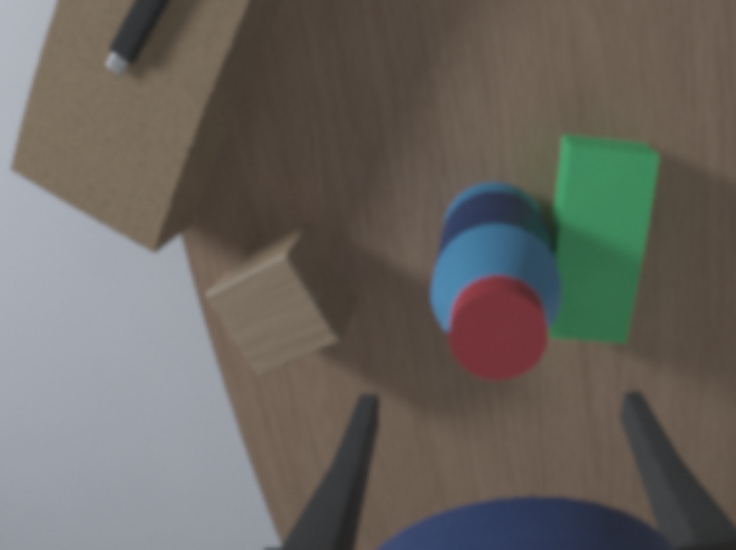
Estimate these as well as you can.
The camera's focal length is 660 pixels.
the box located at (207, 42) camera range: 235 millimeters.
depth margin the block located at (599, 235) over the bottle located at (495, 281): 57 millimeters.
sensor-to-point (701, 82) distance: 245 millimeters.
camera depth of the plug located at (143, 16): 228 millimeters.
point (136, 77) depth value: 245 millimeters.
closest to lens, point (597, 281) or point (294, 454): Point (597, 281).
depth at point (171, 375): 349 millimeters.
